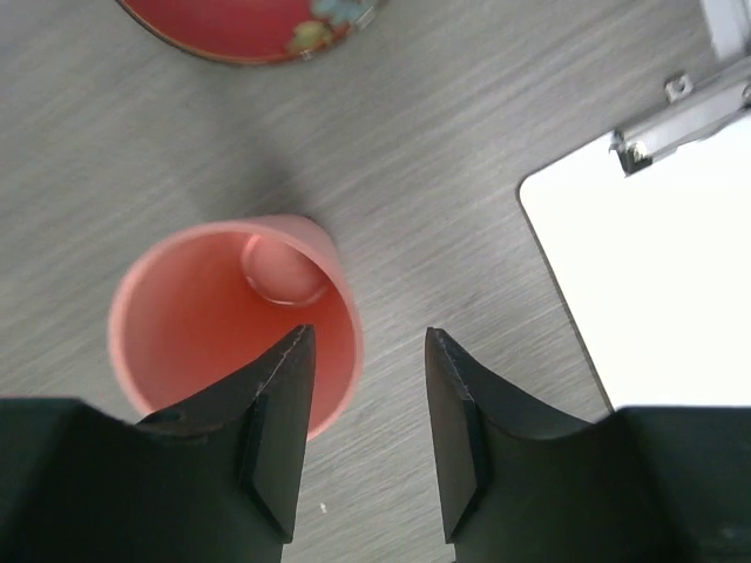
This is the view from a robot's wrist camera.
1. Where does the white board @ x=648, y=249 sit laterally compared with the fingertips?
173 millimetres to the right
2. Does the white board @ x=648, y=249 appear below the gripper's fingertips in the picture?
No
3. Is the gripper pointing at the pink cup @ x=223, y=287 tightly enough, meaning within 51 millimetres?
No
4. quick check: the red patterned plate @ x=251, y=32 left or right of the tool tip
Left
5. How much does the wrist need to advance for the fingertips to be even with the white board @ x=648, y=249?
118 millimetres
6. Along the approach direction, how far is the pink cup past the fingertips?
68 millimetres
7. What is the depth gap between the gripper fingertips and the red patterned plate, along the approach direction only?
140 millimetres
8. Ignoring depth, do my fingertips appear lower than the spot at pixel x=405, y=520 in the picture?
No
